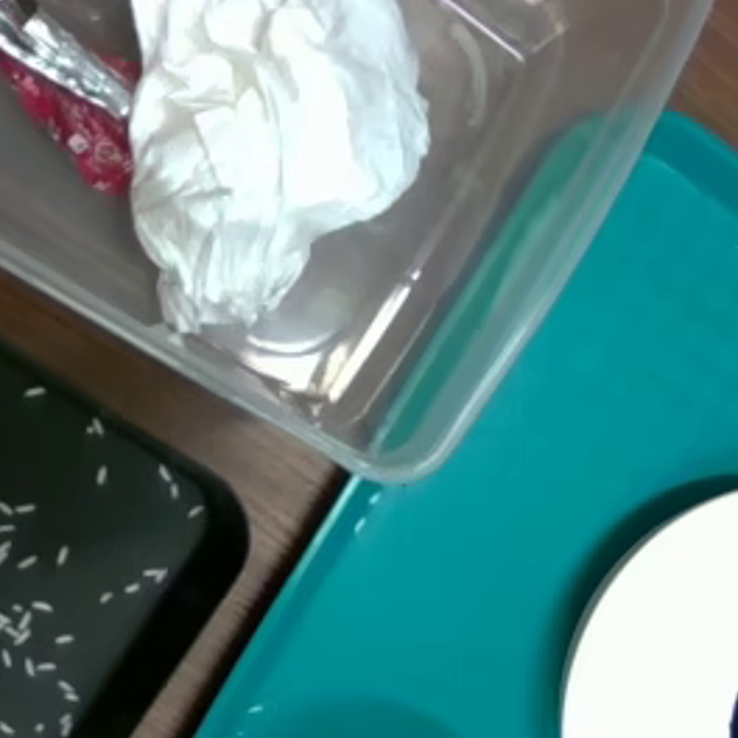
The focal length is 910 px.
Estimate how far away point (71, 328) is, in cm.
33.3
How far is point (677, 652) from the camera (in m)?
0.381
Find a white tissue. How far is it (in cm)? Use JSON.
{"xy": [280, 107], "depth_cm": 29.4}
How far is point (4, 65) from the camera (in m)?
0.302
